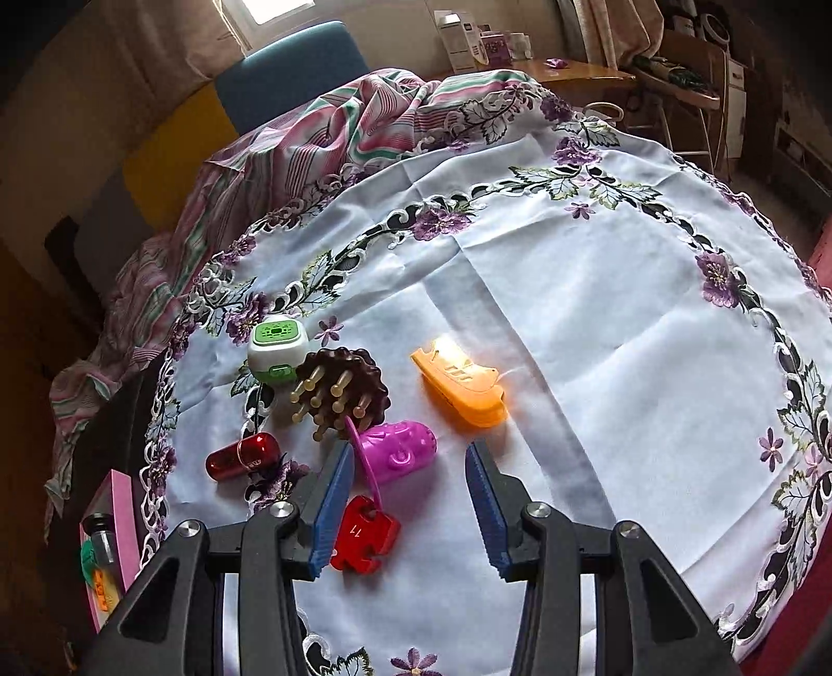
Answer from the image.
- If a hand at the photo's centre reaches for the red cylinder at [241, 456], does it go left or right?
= left
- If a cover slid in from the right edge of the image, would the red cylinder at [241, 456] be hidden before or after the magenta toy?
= after
